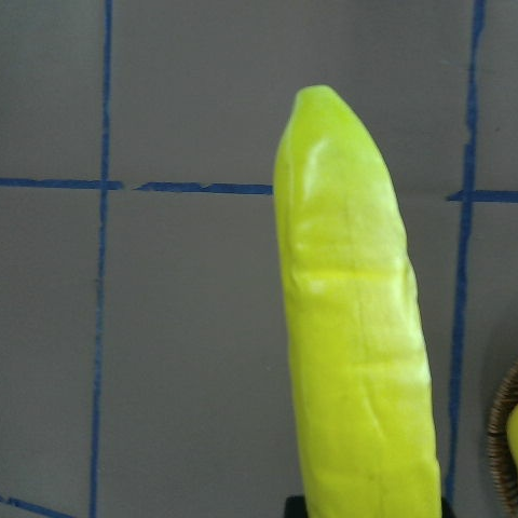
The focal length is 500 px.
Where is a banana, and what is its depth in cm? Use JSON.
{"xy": [357, 351], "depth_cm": 12.0}
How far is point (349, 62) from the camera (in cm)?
47.1
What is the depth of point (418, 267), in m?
0.455
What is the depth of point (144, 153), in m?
0.549
